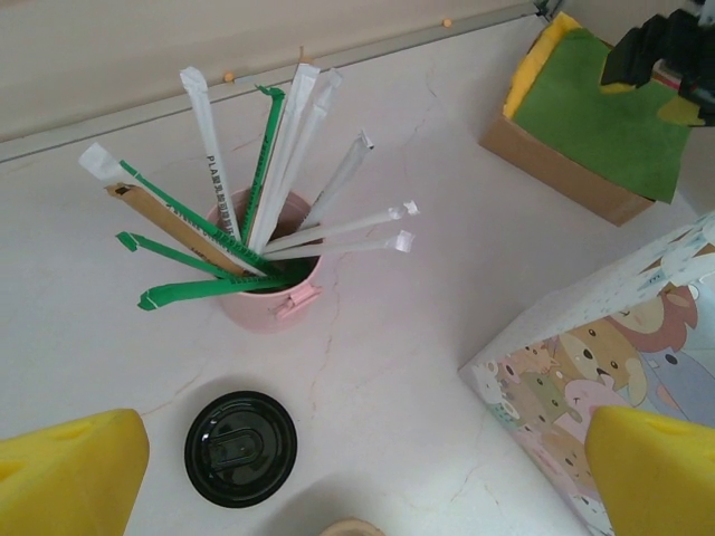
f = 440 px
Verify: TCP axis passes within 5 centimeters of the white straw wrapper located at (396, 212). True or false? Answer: True.
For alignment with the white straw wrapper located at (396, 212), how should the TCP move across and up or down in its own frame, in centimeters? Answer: 2.2 centimeters to the right / 2.0 centimeters down.
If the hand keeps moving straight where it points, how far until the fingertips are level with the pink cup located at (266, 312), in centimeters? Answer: ~23.3 centimeters.
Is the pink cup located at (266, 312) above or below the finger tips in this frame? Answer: Above.
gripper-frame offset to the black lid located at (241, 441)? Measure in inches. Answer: 4.0 inches to the left / 8.8 inches down / 7.9 inches forward.
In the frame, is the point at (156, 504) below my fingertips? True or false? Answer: True.
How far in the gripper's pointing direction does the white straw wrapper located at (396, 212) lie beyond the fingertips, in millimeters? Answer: ~206 millimeters.
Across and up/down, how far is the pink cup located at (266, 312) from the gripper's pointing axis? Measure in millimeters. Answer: 77 millimeters to the left / 114 millimeters down.
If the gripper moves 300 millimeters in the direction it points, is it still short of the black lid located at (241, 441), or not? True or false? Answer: False.
